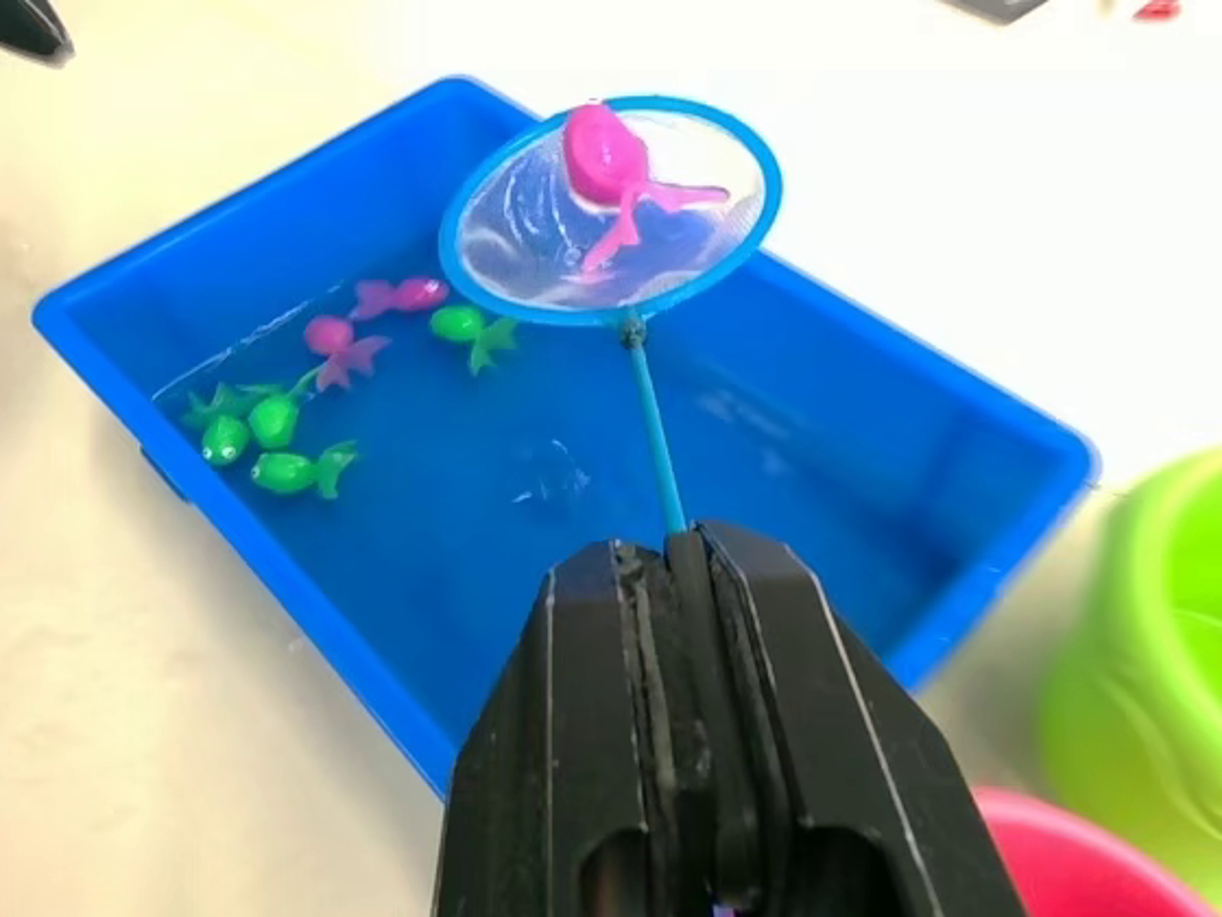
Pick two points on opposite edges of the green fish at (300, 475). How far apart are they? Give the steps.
Actual size ≈ 3.0 cm
Edges: (254, 482), (341, 470)
Size in the image = √((341 - 254)² + (482 - 470)²) = 88 px
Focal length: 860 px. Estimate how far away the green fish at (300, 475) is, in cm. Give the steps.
Distance = focal length · actual size / size in the image = 860 · 3.0 / 88 = 29.3 cm
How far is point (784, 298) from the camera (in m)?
0.28
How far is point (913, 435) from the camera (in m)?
0.27
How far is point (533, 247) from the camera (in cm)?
19.4
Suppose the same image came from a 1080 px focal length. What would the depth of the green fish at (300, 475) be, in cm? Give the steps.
Distance = focal length · actual size / size in the image = 1080 · 3.0 / 88 = 36.8 cm
